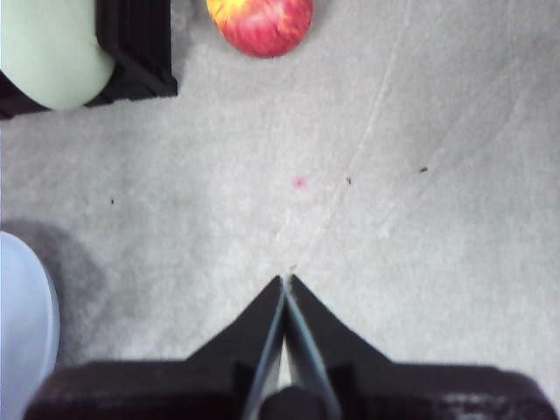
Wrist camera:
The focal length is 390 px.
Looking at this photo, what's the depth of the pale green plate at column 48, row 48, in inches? 8.4 in
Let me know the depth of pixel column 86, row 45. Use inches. 9.8 in
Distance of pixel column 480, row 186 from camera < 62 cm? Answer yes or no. yes
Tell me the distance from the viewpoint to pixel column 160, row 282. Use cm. 31.5 cm
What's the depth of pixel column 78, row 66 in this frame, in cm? 24.3 cm
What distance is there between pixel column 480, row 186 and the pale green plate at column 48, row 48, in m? 0.277 m
